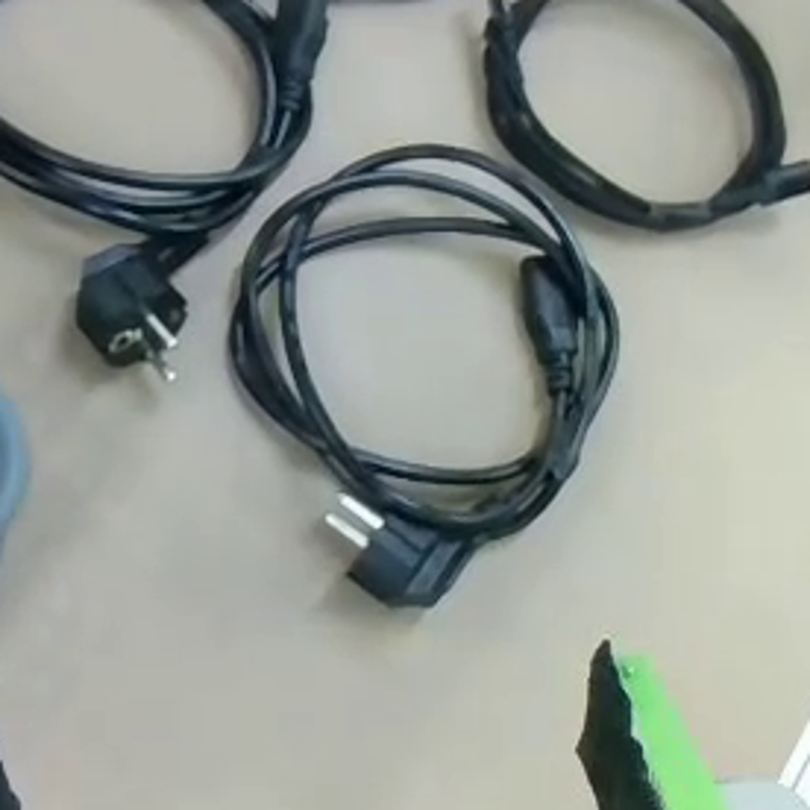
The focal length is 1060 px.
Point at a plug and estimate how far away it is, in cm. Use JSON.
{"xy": [127, 312], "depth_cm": 37.3}
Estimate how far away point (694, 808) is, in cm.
10.7
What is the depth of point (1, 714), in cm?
35.6
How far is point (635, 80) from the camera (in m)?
0.495
